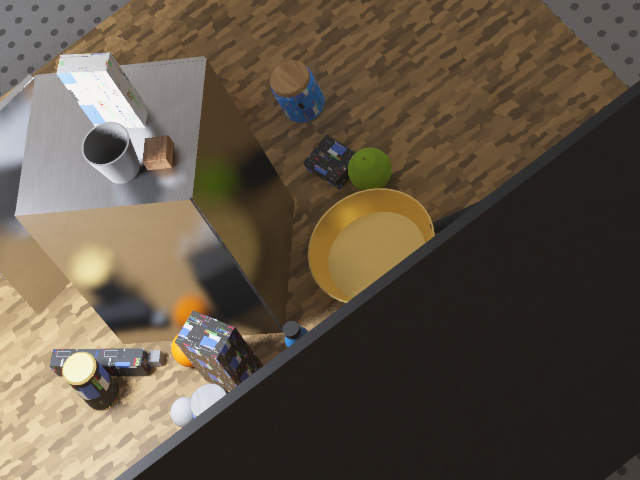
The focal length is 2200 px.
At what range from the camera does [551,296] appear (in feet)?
12.498

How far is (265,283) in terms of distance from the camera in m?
3.938

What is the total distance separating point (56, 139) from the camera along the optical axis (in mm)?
3737

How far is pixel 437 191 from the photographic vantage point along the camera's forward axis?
13.356 feet

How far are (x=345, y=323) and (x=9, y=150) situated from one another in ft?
2.493

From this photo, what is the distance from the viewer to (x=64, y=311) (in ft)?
13.731

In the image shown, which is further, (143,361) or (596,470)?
(596,470)

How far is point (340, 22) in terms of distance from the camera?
170.00 inches

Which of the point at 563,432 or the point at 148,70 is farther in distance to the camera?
the point at 563,432

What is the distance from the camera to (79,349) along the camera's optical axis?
4079mm

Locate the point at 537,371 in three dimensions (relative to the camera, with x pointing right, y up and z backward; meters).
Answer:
(0.393, -0.238, -3.969)

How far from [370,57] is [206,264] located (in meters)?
0.672

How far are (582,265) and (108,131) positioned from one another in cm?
85.0

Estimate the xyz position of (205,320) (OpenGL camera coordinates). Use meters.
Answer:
(-0.202, -0.142, -3.884)

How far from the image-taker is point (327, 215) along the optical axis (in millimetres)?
4066

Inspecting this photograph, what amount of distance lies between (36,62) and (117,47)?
98.0 cm

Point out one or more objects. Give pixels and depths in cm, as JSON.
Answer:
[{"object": "box", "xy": [217, 351], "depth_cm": 384.6}]

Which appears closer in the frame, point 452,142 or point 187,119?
point 187,119
